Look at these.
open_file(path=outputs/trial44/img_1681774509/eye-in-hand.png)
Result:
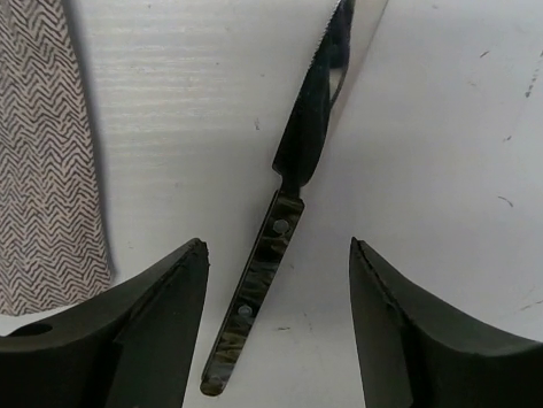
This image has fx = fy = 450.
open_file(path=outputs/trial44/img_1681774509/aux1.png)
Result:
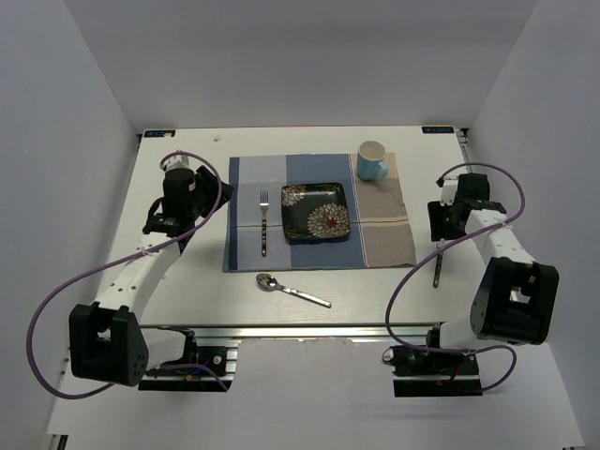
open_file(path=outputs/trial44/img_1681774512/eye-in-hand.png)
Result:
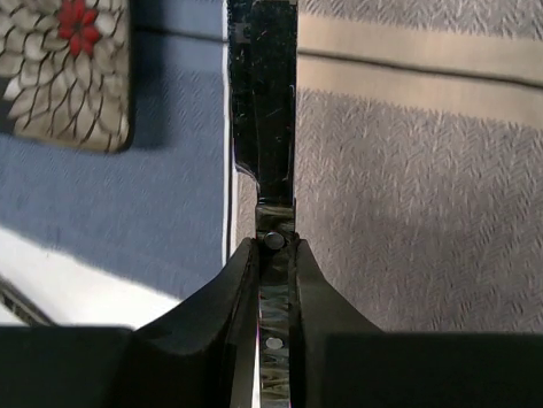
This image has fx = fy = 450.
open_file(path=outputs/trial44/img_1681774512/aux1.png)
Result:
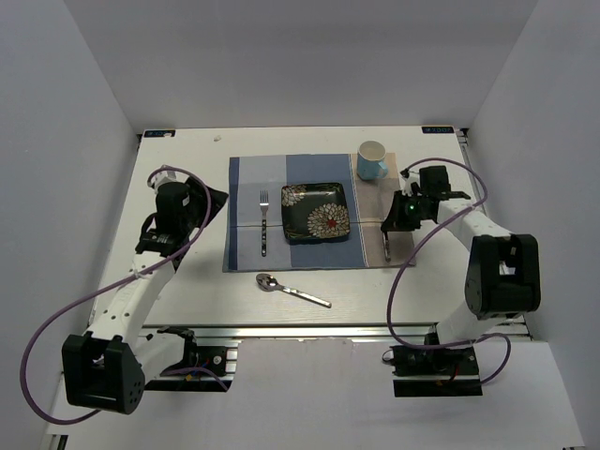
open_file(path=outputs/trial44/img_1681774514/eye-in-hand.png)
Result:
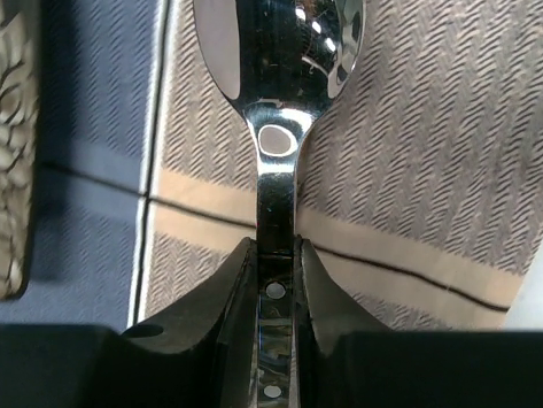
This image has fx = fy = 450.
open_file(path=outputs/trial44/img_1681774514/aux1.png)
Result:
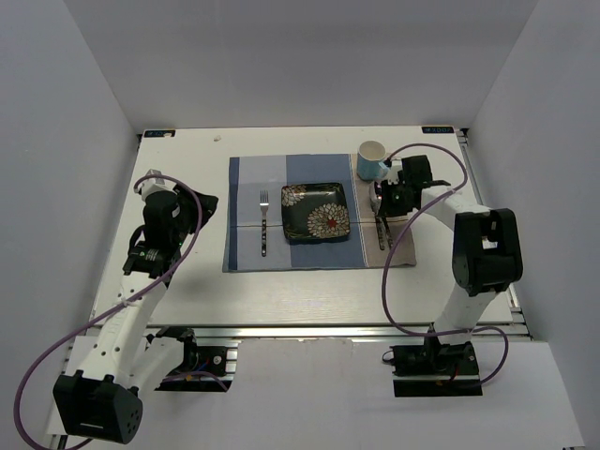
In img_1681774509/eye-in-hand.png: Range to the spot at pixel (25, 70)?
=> 15.8 cm
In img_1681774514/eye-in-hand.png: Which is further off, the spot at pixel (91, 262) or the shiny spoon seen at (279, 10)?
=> The spot at pixel (91, 262)
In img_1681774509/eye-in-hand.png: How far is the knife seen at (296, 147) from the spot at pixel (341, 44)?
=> 4.1 cm
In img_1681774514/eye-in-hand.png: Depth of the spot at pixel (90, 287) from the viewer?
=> 20.9 cm
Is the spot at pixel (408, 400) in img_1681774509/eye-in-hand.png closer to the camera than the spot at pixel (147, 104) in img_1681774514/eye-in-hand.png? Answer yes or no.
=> Yes
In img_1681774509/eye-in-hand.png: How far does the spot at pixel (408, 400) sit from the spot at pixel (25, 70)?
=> 15.8 cm
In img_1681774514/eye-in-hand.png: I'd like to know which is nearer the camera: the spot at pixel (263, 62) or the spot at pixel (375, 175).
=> The spot at pixel (263, 62)
